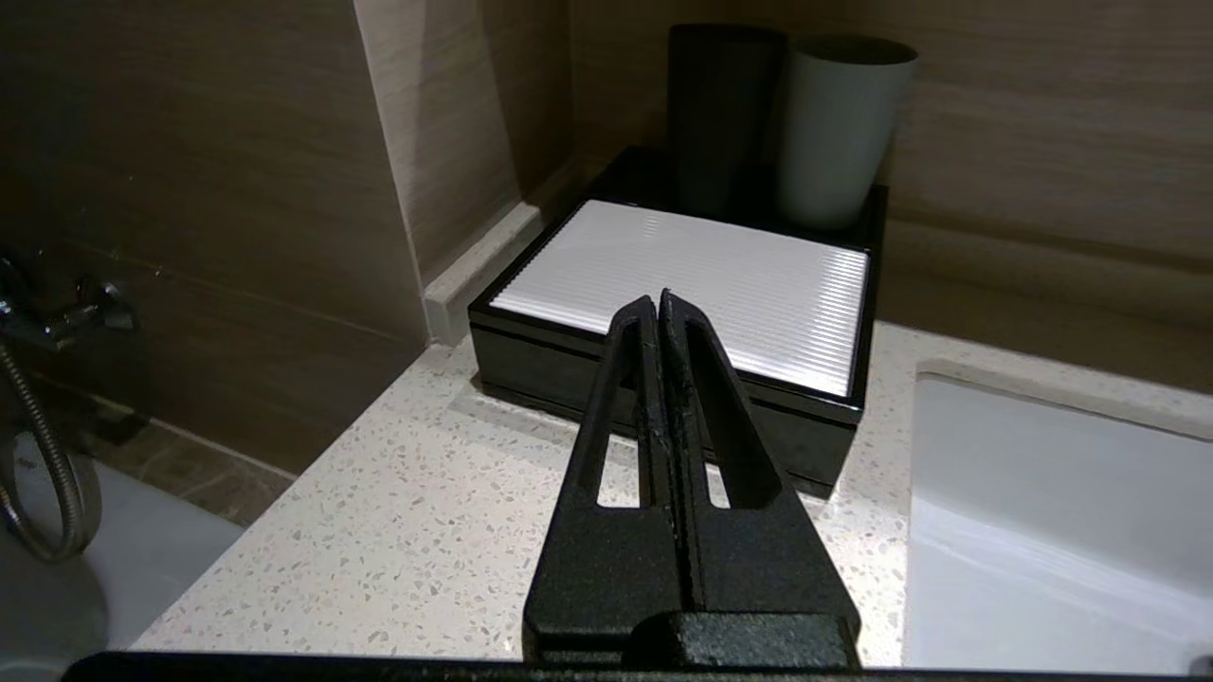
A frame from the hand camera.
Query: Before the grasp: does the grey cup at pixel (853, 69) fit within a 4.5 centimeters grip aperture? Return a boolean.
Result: false
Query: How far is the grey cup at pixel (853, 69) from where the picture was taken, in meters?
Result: ~0.36 meters
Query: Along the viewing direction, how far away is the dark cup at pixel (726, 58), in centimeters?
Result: ~39 centimeters
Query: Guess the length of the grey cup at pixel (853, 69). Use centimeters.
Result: ~13 centimeters
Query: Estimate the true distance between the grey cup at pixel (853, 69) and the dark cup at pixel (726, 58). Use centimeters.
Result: ~8 centimeters
